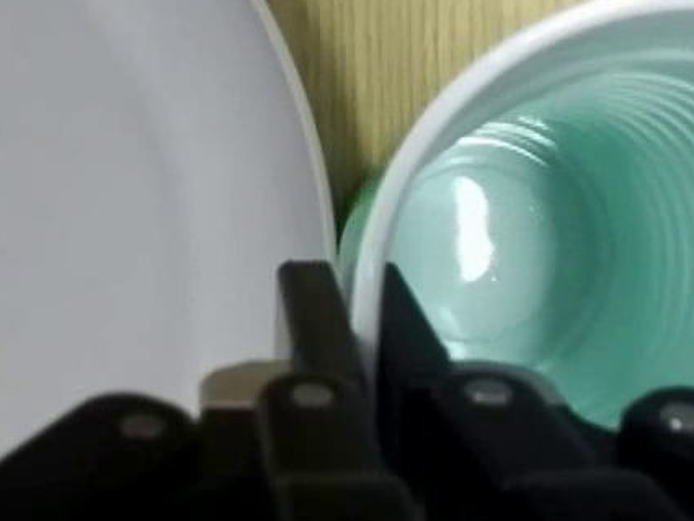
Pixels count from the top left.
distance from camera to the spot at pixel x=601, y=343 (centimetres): 26.4
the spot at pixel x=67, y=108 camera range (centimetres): 26.2
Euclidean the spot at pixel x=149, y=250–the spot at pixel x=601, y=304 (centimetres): 9.7
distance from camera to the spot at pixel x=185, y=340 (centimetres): 26.8
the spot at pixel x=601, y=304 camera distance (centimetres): 26.7
